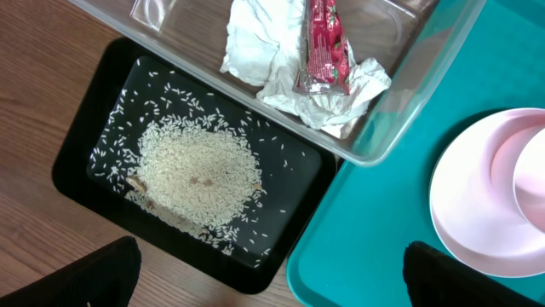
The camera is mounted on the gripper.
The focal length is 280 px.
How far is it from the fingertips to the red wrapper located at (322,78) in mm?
It's 199 mm.
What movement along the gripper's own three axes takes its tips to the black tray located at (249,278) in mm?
The move is 29 mm to the left, 207 mm down and 161 mm forward.
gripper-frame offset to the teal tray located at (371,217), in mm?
In the end effector's own frame, reaching the teal tray located at (371,217) takes a move of 115 mm to the right, 138 mm down and 189 mm forward.
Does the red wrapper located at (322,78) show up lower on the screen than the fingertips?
No.
